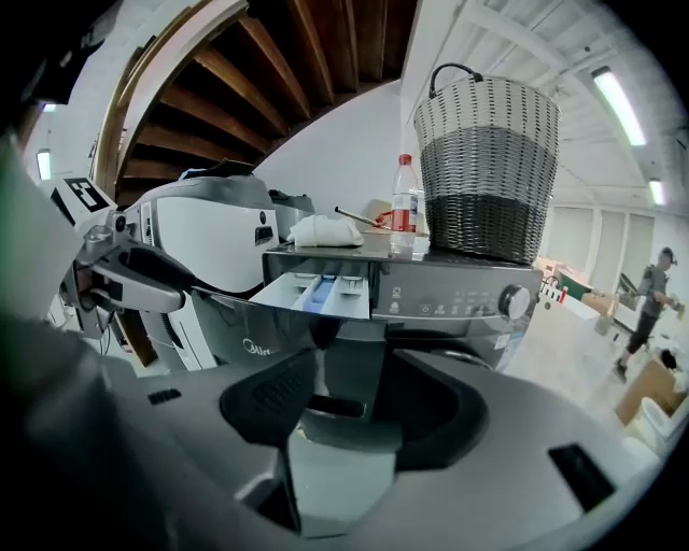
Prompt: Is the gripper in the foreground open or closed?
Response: The gripper is open, with a gap between its two dark fingers.

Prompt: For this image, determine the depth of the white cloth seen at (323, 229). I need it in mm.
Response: around 308 mm

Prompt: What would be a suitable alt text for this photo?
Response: A gripper faces a washing machine with a woven basket on top, near a curved wooden staircase.

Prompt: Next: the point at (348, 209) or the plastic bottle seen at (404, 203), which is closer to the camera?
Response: the plastic bottle seen at (404, 203)

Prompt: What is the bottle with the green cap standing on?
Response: The cap is red, not green; it's on the washing machine.

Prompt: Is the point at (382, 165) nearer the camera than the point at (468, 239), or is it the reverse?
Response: the point at (468, 239)

